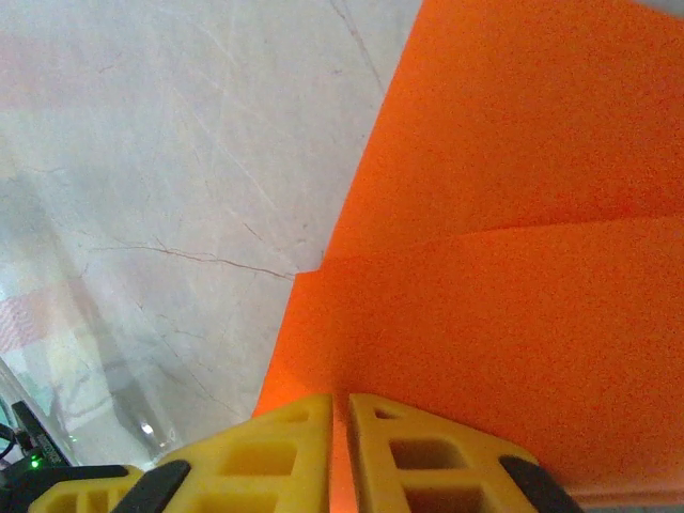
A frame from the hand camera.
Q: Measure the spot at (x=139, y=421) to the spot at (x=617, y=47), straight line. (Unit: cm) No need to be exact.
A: Somewhere around 22 cm.
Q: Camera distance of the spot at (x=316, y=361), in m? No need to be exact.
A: I'd say 0.09 m.
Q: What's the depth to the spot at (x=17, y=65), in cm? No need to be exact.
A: 16 cm from the camera.
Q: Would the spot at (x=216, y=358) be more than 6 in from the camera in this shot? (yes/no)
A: no
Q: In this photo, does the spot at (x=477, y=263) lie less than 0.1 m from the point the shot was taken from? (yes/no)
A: yes
